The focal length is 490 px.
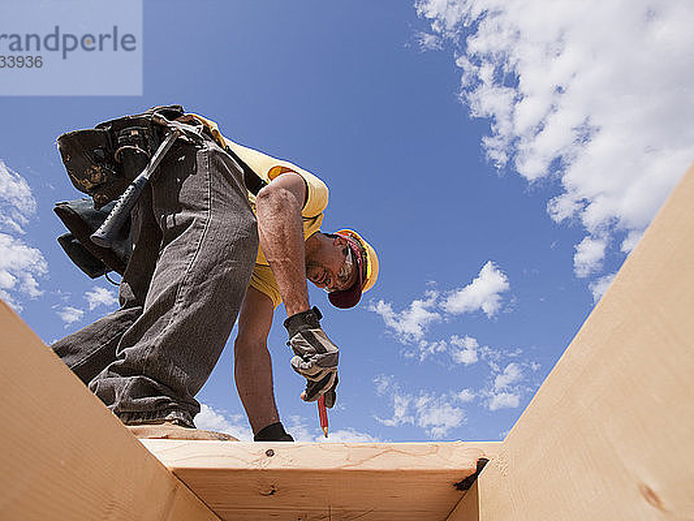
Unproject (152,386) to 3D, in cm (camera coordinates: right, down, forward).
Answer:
(-45, 29, 113)

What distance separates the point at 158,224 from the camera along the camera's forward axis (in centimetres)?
169

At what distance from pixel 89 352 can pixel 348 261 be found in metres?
1.30

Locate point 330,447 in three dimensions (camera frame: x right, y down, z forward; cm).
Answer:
(-3, 29, 75)

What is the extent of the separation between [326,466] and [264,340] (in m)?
1.79

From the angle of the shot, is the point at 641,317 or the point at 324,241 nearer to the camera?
the point at 641,317

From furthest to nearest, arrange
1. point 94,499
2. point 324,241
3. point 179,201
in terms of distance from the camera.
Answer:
point 324,241 → point 179,201 → point 94,499

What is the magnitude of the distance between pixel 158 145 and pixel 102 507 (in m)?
1.39

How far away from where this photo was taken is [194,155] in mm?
1606

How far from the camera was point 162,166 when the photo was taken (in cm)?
162

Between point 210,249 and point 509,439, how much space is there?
3.31 ft

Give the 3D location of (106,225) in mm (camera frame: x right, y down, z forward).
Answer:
(-748, -107, 1508)

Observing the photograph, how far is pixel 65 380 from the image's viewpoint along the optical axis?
1.30 ft

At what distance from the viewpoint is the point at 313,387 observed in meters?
1.66

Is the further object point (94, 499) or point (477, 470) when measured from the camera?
point (477, 470)

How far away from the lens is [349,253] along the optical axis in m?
2.49

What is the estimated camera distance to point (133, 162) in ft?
5.46

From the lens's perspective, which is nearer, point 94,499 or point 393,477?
point 94,499

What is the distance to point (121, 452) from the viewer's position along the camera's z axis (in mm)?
503

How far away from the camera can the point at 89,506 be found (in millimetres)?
459

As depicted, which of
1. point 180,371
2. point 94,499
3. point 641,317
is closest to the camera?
point 641,317

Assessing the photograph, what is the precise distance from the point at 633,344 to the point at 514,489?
1.00ft

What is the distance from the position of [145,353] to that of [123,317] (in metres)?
0.49
